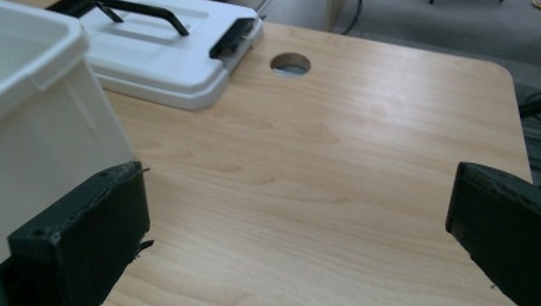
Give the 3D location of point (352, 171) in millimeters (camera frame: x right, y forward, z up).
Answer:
(72, 271, -17)

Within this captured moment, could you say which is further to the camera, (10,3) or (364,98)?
(364,98)

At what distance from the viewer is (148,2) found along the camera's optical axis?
1.351 feet

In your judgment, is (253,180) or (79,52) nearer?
(79,52)

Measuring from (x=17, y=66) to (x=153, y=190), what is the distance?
14.6cm

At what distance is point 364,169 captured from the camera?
0.272m

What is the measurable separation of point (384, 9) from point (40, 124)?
1.890 m

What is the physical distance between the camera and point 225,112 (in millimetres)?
318

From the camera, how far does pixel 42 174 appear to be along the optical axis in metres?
0.189

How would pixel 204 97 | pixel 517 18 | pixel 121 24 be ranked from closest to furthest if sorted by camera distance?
pixel 204 97
pixel 121 24
pixel 517 18

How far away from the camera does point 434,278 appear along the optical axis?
0.214 metres

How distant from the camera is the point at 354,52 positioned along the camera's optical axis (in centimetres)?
38.1

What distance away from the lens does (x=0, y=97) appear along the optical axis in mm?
149

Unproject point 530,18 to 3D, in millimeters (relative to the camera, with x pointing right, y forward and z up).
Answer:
(1405, 1635, 726)

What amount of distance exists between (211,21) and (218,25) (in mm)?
15

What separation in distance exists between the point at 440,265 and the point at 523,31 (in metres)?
1.923

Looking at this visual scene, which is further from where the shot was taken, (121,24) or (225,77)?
(121,24)

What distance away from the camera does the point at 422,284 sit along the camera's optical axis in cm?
21.2

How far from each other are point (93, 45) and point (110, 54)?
0.030 meters

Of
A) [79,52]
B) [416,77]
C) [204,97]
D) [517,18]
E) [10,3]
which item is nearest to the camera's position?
[79,52]

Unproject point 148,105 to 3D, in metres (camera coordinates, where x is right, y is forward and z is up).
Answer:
(-0.130, 0.326, 0.050)

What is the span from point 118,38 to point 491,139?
0.413 meters

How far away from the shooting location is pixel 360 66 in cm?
36.3
